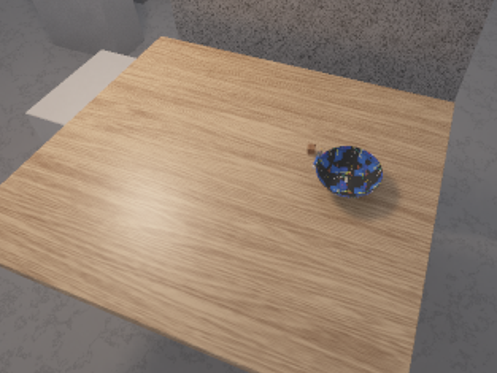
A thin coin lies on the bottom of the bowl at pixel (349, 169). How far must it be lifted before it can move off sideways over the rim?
0.049 metres
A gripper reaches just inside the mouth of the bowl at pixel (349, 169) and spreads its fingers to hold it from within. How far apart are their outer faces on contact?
0.172 metres
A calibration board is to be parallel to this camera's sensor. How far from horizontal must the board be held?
39 deg
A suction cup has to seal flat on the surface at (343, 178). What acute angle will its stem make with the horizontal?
90 deg
